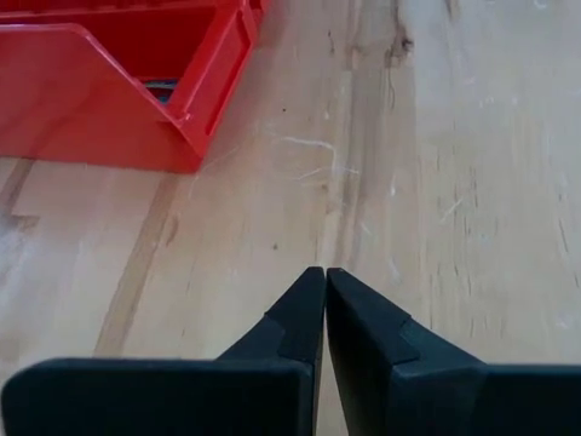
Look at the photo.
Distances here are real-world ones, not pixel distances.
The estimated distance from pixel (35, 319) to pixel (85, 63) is 5.2 in.
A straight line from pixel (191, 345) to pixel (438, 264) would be 4.6 in long.
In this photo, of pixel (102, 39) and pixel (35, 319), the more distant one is pixel (102, 39).
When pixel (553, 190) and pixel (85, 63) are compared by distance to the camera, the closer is pixel (85, 63).
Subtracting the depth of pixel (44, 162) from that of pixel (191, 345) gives -3.3 in.
